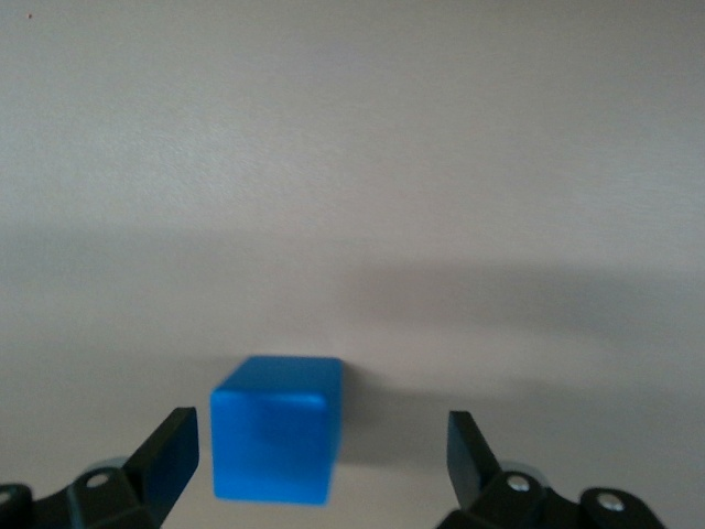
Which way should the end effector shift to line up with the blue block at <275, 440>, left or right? Left.
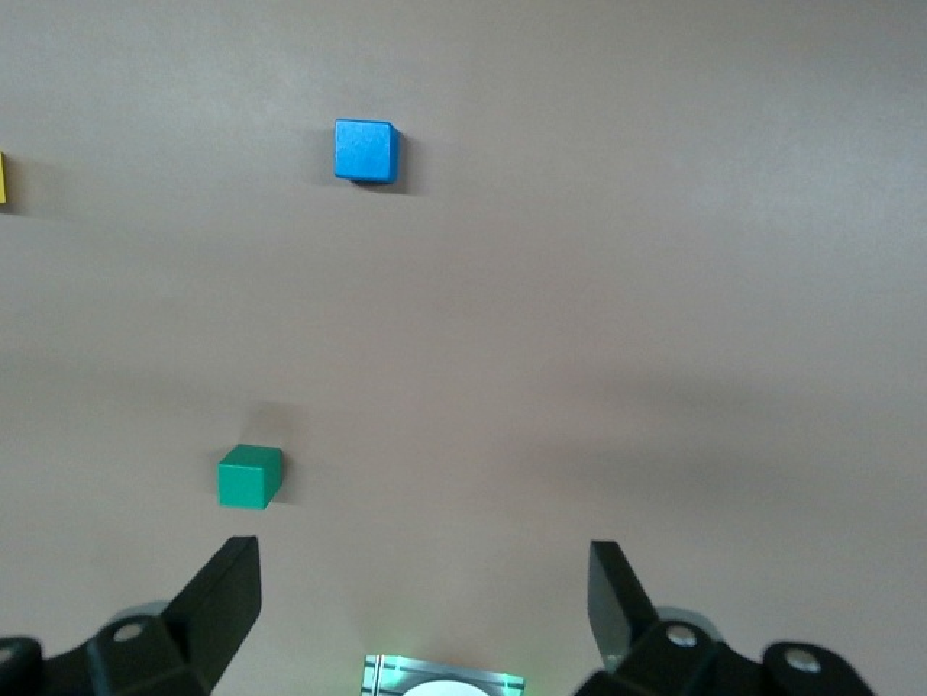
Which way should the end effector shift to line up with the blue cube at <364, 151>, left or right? Left.
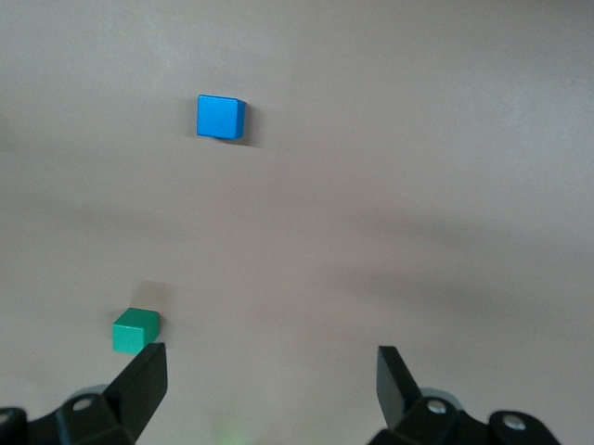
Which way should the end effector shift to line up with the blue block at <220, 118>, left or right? Left.
